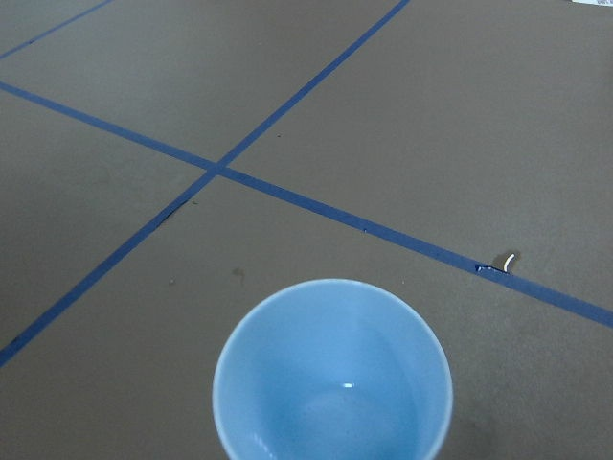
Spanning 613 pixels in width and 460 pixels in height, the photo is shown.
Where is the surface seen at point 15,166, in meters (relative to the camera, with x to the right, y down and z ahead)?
(-0.254, -0.054, 0.384)

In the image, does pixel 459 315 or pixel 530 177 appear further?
pixel 530 177

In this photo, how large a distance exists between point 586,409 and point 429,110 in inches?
9.99

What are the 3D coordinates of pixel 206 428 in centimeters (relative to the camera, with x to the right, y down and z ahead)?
(-5.0, 9.9, 21.8)

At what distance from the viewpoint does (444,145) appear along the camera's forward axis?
0.345m

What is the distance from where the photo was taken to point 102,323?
26.6cm

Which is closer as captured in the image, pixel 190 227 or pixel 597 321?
pixel 597 321

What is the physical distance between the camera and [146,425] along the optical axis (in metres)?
0.222

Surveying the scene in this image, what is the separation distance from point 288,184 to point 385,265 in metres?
0.102

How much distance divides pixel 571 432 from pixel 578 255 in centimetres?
10.9

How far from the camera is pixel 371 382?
202 millimetres

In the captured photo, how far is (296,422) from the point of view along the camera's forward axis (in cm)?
20.4

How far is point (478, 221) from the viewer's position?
28.9 cm

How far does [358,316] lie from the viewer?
0.593ft

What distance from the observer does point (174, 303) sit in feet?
0.887

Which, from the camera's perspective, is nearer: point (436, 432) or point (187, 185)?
point (436, 432)

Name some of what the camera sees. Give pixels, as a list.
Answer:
- little water [335, 411]

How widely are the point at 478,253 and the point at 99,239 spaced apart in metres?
0.257
